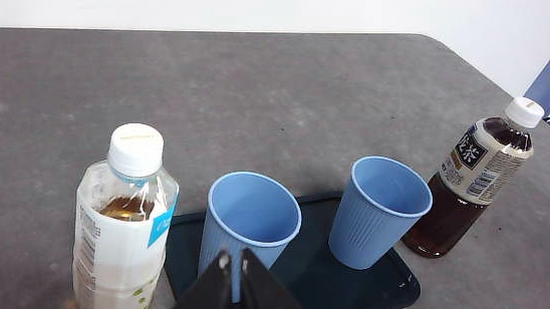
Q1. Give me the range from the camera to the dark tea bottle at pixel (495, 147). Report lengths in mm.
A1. 449 mm.

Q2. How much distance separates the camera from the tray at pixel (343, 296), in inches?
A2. 18.9 in.

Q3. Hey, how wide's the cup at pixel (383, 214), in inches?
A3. 2.9 in.

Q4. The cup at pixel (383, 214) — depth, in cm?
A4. 44.0 cm.

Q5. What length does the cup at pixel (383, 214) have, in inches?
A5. 4.9 in.

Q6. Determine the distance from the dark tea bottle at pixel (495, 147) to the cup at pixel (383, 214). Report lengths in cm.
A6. 12.9 cm.

